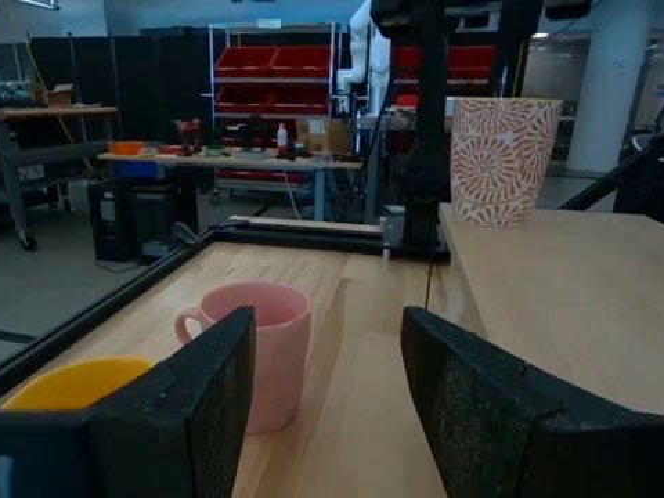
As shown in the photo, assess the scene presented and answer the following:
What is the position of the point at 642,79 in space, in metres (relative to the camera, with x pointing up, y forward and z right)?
(1.549, 4.322, 2.828)

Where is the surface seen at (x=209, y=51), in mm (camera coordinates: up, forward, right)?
(1770, 3943, -1103)

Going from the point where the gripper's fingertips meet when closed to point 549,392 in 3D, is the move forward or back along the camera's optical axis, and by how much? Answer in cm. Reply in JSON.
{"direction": "back", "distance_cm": 4.2}

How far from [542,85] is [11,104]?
4627mm

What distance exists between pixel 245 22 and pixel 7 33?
258.2 cm

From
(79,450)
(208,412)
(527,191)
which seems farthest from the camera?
(527,191)

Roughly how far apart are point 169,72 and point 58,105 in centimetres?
100.4

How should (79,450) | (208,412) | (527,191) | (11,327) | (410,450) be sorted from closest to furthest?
(79,450) < (208,412) < (410,450) < (527,191) < (11,327)

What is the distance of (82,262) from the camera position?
3220 mm

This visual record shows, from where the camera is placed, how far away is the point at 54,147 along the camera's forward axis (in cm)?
332.5

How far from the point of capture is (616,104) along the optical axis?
4.277 meters

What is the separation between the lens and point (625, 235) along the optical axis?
1.301ft

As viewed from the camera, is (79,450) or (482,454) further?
(482,454)

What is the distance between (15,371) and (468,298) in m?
0.394

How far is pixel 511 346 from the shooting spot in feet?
0.677

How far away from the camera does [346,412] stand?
374mm

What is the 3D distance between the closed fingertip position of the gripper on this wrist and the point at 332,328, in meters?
0.409

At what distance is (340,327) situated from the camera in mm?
514

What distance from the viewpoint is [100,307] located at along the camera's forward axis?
1.650ft

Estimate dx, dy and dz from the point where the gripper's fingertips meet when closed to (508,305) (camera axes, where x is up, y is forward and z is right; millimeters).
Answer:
(-10, 141, 94)

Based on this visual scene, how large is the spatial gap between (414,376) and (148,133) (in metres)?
4.466

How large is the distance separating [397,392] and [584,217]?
0.825 ft

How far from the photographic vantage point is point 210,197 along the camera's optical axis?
4.522 m

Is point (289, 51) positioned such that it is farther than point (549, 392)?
Yes

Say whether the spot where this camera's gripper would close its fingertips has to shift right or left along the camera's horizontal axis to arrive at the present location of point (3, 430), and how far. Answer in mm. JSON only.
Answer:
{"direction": "left", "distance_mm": 27}

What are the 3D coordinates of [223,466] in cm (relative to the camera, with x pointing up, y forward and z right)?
(-3.7, 7.5, -1.9)

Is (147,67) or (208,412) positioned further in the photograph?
(147,67)
